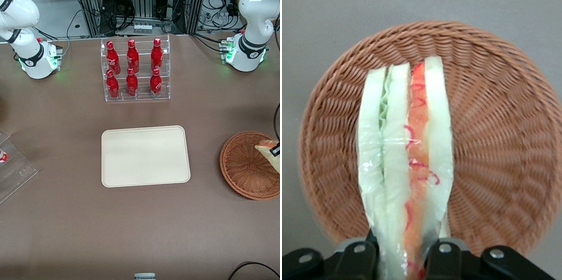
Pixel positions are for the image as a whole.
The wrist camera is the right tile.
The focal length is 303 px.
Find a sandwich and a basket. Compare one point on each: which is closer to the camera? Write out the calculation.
Sandwich: pixel (407, 170), depth ≈ 14.7 cm
Basket: pixel (505, 131), depth ≈ 35.4 cm
Compare the depths: 14.7 < 35.4
Answer: sandwich
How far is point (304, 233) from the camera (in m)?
0.404
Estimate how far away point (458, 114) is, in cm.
35.2
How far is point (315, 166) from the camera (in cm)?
34.3
